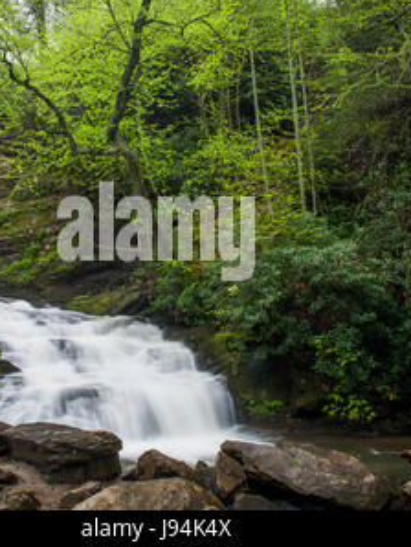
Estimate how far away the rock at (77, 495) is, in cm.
347.7
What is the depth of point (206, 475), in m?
3.92
